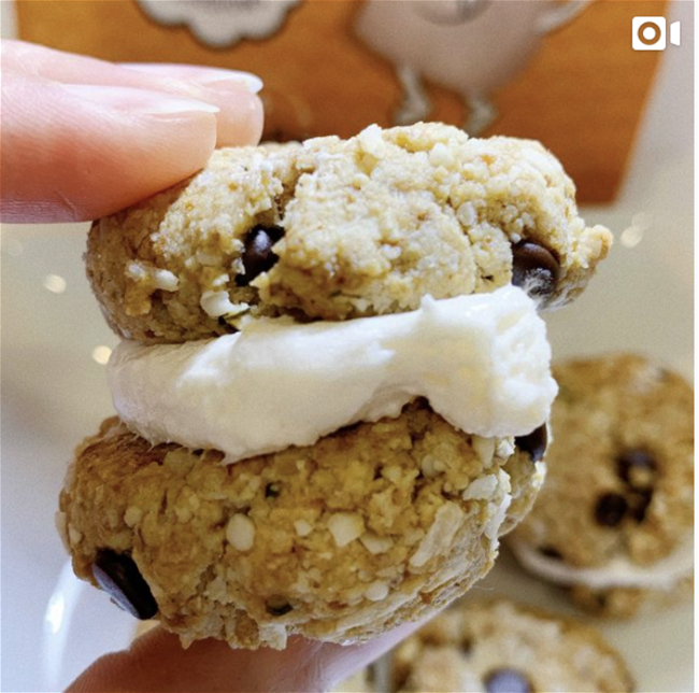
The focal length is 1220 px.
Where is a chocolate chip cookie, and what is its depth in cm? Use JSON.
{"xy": [344, 235], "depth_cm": 12.0}
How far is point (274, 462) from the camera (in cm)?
12.4
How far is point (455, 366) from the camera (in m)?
0.120
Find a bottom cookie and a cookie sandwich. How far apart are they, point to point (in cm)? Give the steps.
Bottom cookie: pixel (296, 529), depth: about 12.1 cm
Cookie sandwich: pixel (326, 382), depth: about 12.0 cm
Difference in the image plane: about 1.5 cm
Depth difference = 12.1 - 12.0 = 0.1 cm
Straight-line distance = sqrt(difference in the image plane^2 + depth difference^2) = sqrt(1.5^2 + 0.1^2) = 1.5 cm
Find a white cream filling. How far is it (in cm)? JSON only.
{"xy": [341, 377], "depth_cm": 12.0}
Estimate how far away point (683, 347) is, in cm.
25.5
